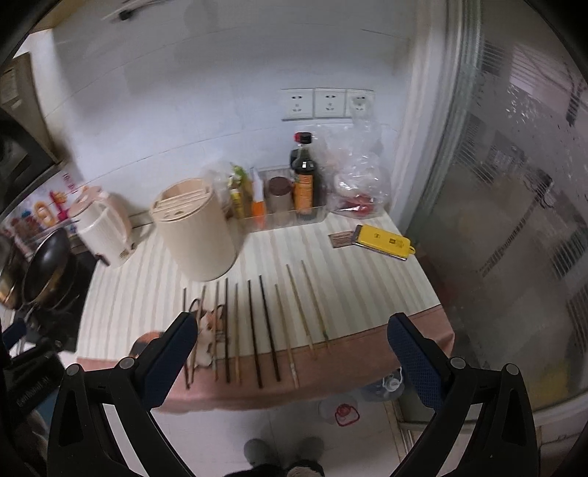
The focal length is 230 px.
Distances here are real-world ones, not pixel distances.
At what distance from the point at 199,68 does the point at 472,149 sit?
2.236 feet

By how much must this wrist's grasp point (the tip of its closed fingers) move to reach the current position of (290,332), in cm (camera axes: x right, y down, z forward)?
(-0.7, 13.3, 31.2)

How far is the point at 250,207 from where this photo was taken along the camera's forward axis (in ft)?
1.944

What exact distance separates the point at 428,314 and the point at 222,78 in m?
0.744

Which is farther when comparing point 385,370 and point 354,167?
point 354,167

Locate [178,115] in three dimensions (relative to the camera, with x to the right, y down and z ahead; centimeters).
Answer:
(-29.5, -34.3, 45.1)

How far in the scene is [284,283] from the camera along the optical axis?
0.517 meters

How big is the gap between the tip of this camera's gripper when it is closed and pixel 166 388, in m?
0.083

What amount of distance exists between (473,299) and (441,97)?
1.749 ft

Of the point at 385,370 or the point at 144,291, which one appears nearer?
the point at 385,370

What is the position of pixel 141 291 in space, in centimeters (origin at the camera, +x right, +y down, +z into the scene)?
(-40.7, 11.4, 50.2)

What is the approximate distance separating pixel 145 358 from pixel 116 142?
667 mm

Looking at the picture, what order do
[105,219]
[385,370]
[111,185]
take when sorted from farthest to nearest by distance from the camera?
[111,185] → [105,219] → [385,370]

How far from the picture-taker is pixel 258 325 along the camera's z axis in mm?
452

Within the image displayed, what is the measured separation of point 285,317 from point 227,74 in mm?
580

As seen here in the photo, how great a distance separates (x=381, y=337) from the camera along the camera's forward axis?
1.394 feet

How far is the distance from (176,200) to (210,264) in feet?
0.525

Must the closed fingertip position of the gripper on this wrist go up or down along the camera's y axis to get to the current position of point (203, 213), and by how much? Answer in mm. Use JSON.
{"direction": "up", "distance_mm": 104}

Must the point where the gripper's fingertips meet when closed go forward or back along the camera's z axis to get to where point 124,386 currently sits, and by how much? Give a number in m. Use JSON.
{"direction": "back", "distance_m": 0.079}

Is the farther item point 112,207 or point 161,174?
point 161,174

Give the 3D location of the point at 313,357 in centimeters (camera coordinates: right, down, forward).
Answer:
(4.0, 21.1, 40.7)

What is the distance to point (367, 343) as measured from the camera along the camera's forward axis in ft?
1.373

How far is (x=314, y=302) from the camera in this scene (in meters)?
0.484

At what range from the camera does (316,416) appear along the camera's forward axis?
901 mm

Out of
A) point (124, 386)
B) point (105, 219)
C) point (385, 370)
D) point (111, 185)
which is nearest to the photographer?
point (124, 386)

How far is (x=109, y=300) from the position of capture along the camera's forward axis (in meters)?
0.479

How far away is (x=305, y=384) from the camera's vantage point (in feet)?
1.224
